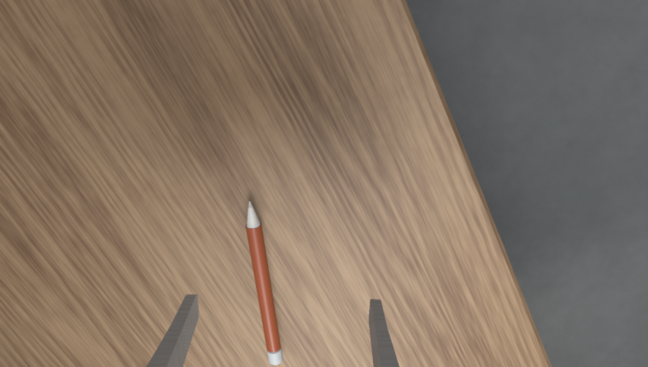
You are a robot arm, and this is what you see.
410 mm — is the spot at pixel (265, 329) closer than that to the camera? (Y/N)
Y.
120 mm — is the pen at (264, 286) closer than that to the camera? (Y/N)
N.
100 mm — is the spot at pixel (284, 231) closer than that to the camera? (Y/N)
N.
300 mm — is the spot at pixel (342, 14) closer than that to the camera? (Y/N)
Y.
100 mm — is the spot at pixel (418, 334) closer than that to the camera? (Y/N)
N.
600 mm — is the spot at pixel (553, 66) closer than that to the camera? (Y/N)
N.
